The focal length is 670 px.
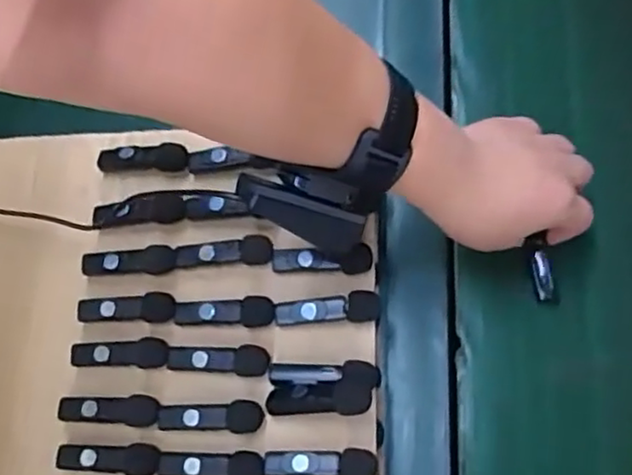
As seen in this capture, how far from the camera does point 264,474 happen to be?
1.280 feet

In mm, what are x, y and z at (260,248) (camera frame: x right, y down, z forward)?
(-37, 7, 438)

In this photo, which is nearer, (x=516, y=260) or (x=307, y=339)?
(x=307, y=339)

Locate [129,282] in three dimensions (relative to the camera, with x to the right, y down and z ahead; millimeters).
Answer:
(-126, 31, 450)

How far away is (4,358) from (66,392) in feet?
0.21

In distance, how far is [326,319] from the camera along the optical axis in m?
0.41

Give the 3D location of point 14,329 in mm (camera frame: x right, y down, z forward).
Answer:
(-210, 64, 463)

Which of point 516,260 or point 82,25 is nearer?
point 82,25

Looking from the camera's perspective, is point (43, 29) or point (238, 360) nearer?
point (43, 29)

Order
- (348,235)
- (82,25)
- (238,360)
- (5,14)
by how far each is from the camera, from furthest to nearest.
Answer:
1. (238,360)
2. (348,235)
3. (82,25)
4. (5,14)

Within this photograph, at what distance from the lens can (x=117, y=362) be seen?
424 millimetres

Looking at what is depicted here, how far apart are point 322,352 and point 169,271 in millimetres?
117

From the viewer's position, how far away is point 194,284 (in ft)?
1.47

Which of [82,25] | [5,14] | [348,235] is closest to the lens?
[5,14]

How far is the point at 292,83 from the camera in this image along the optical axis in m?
0.30

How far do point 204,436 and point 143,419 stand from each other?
1.62 inches

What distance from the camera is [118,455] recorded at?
406mm

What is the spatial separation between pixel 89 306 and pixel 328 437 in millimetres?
179

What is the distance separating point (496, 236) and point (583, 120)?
0.14 metres

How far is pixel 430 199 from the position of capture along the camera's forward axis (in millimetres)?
382

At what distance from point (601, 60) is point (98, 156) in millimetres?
373

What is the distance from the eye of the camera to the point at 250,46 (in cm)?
27.7

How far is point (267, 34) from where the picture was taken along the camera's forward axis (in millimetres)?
279
